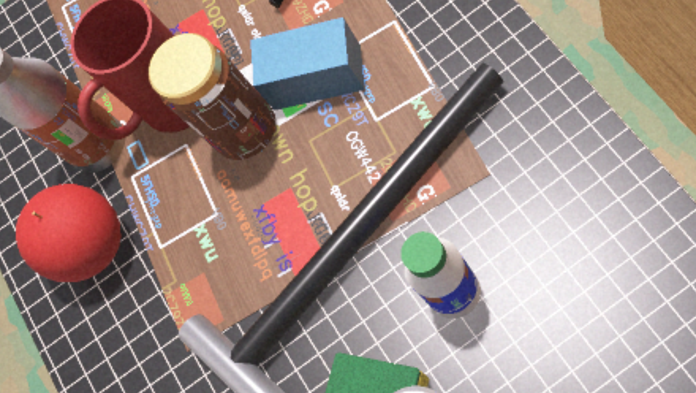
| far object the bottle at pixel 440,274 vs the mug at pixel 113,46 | the mug |
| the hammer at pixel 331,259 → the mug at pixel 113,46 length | 28.0 centimetres |
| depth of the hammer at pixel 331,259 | 77.3 centimetres |
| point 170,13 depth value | 95.3 centimetres |
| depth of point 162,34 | 82.1 centimetres |
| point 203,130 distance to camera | 80.8 centimetres |
